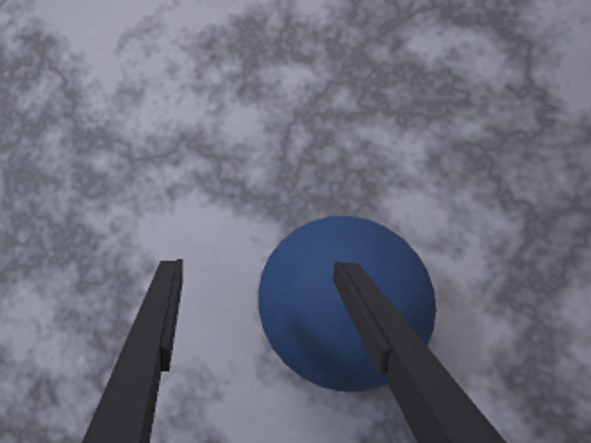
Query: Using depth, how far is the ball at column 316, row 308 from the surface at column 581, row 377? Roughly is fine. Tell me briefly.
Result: ~114 millimetres
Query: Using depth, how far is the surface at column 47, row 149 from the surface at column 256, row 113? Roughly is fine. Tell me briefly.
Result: ~102 millimetres
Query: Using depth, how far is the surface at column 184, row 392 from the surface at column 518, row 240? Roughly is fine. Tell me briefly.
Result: ~146 millimetres
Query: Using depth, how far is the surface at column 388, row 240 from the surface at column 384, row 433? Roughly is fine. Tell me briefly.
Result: ~83 millimetres
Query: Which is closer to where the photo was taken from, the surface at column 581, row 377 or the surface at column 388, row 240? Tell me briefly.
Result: The surface at column 388, row 240 is nearer the lens.
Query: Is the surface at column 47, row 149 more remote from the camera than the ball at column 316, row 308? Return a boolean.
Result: true
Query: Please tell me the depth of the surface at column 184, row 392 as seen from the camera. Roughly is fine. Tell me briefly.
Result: About 189 millimetres.
